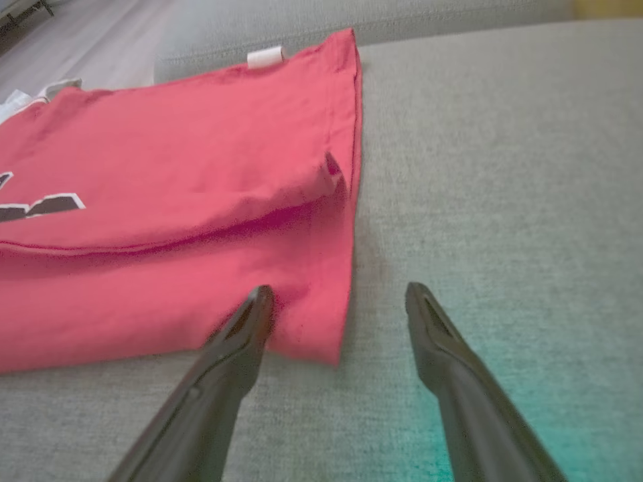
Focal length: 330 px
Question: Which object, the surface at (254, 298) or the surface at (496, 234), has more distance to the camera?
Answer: The surface at (496, 234)

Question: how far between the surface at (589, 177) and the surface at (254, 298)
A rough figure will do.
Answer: About 144 mm

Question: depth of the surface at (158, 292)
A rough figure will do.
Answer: About 123 mm

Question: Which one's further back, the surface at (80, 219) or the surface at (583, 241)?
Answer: The surface at (80, 219)

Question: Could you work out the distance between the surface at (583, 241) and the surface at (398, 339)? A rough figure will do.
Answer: About 79 mm

